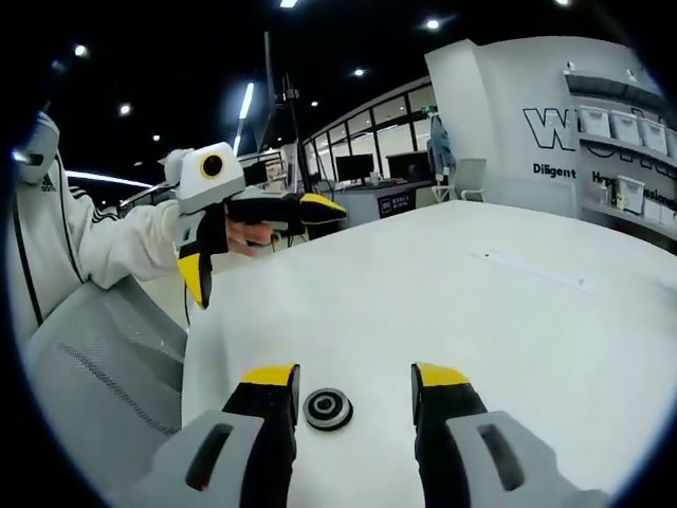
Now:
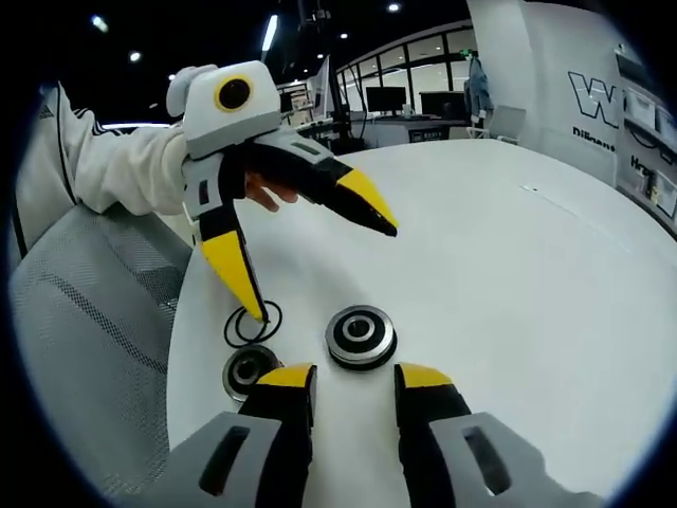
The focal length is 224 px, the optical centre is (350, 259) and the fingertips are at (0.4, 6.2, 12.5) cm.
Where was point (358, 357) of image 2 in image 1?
[325, 422]
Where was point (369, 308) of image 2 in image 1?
[332, 390]
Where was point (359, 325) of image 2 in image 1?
[325, 402]
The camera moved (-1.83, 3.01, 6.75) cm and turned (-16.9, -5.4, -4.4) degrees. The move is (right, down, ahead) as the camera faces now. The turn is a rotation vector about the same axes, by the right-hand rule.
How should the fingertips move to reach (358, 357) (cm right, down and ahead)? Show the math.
Same point in image 1: (325, 422)
Lens distortion: too large to triangulate
Estimated depth ≈ 11.6 cm
Right of the camera ≈ 0.4 cm
Down from the camera ≈ 5.4 cm
From the fingertips = (right, down, depth) − fingertips = (0.4, 5.4, 11.6) − (0.4, 6.2, 12.5) = (0.0, -0.8, -0.9) cm
Between the fingers? yes
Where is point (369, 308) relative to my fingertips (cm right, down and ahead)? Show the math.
Same point in image 1: (332, 390)
Lens distortion: too large to triangulate
Estimated depth ≈ 14.0 cm
Right of the camera = (x − centre x) × depth / focal length = (369 − 350) × 14.0 / 224 = 1.2 cm
Down from the camera = (y − centre y) × depth / focal length = (308 − 259) × 14.0 / 224 = 3.1 cm
From the fingertips = (right, down, depth) − fingertips = (1.2, 3.1, 14.0) − (0.4, 6.2, 12.5) = (0.8, -3.1, 1.5) cm
Between the fingers? no
